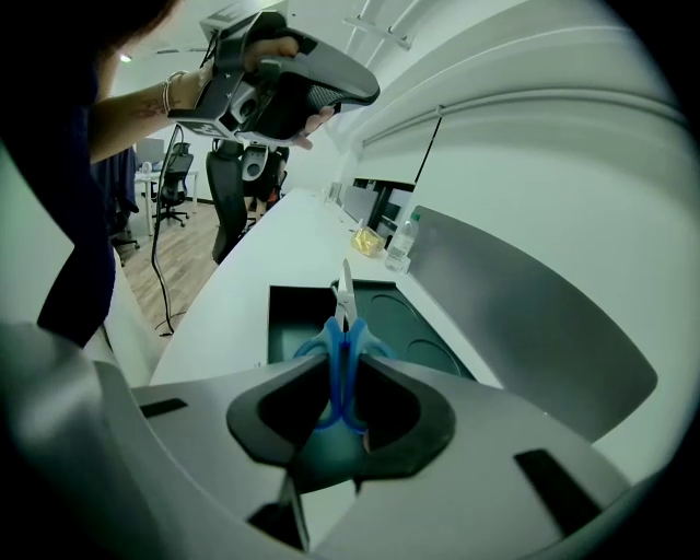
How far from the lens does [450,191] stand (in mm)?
770

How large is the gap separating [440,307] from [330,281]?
0.348 metres

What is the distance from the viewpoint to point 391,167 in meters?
1.428

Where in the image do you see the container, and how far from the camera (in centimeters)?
(405,327), 24.1 centimeters

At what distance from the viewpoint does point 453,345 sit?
0.348 metres

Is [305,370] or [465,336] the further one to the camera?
[465,336]

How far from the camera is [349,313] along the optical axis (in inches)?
4.95

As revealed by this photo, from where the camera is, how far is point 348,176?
2511 millimetres

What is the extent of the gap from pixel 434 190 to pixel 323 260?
0.863 m

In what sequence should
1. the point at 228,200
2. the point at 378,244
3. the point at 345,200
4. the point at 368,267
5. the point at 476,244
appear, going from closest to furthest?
1. the point at 476,244
2. the point at 368,267
3. the point at 378,244
4. the point at 228,200
5. the point at 345,200

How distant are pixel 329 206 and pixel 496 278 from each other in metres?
1.504

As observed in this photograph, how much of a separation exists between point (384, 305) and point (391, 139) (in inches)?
79.51

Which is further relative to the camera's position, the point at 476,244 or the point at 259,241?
the point at 259,241

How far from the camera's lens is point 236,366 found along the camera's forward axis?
0.574ft

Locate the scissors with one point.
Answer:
(341, 351)

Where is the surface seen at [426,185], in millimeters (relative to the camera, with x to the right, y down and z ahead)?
(516, -614, 958)

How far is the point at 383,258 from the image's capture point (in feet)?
2.344

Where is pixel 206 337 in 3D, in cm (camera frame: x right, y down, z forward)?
(-20.5, 8.7, 18.7)

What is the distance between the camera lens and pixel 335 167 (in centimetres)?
287.4
